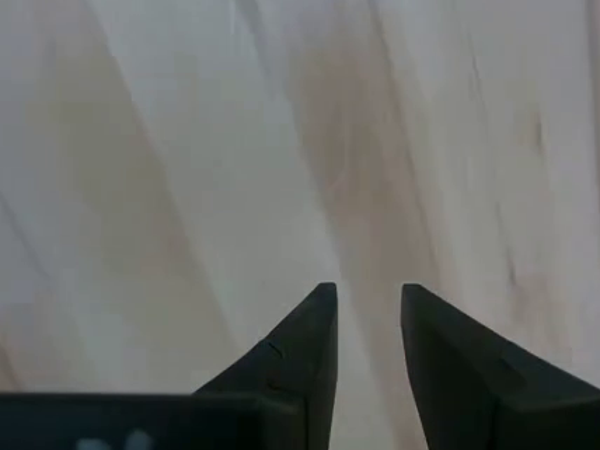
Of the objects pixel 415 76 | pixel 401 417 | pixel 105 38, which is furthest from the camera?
pixel 401 417

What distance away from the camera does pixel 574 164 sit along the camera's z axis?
0.555 feet

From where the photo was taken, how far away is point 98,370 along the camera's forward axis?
0.153 m

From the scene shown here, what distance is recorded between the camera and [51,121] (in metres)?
0.130

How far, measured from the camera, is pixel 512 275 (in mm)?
177

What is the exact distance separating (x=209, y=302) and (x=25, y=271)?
5.5cm

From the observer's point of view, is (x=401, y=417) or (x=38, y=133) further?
(x=401, y=417)

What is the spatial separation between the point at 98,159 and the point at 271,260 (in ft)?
0.200

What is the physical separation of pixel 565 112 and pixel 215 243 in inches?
5.32

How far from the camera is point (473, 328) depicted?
7.9cm

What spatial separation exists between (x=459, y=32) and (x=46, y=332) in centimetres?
16.3

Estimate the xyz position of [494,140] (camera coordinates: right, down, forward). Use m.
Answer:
(0.070, -0.030, 0.159)

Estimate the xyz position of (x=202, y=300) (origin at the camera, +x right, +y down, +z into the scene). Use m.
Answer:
(-0.032, 0.025, 0.153)

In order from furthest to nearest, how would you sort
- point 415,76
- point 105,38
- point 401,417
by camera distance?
point 401,417
point 415,76
point 105,38

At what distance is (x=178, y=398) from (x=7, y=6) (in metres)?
0.128

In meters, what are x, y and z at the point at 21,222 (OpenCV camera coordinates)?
(-0.080, -0.001, 0.136)

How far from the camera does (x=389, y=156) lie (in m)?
0.153

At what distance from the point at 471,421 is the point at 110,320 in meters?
0.119

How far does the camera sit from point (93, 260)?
14.3cm

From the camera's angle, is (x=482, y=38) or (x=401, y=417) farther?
(x=401, y=417)

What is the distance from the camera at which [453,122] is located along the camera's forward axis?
0.154 meters

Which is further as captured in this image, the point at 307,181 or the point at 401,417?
the point at 401,417

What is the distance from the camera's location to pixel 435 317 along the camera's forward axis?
0.084 metres
